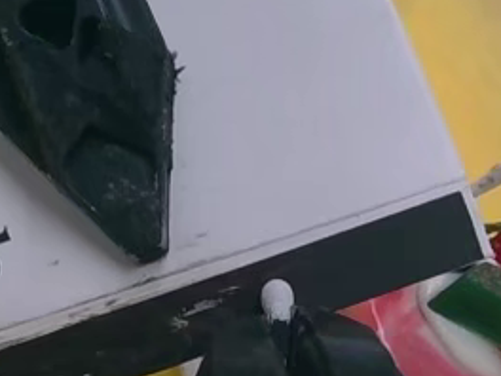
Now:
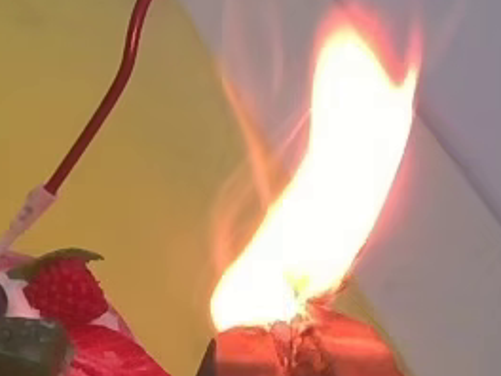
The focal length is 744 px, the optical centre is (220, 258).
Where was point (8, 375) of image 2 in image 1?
[488, 311]
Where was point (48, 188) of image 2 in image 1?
out of view
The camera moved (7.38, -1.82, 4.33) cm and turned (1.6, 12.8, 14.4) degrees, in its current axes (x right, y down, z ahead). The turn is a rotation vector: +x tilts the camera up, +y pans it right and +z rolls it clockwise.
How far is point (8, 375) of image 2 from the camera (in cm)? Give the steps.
Same point in image 1: (488, 311)
Lens distortion: small
Corrected for the turn = (488, 311) rotated by (-1.6, -12.8, -14.4) degrees = (320, 284)
Disparity in x = 320 - 8 = 312 px
Pixels from centre = 320 - 220 = 100 px
Depth = (focal length * move right - pixels from centre * move ahead) / disparity = (744 * 7.38 - 100 * 4.33) / 312 = (5490.72 - 433) / 312 = 5057.72 / 312 = 16.2 cm
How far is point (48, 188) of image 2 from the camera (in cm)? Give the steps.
Same point in image 1: out of view, so can't triangulate
Depth ~ 19.3 cm
